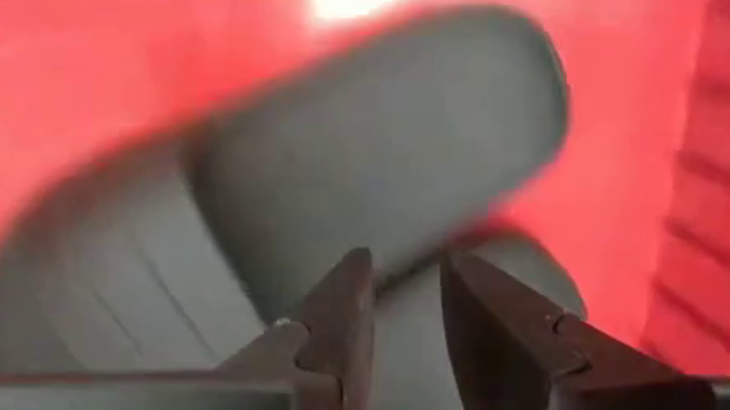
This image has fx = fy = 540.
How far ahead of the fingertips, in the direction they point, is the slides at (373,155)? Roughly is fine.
82 mm
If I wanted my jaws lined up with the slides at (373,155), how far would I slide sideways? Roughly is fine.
5 mm left
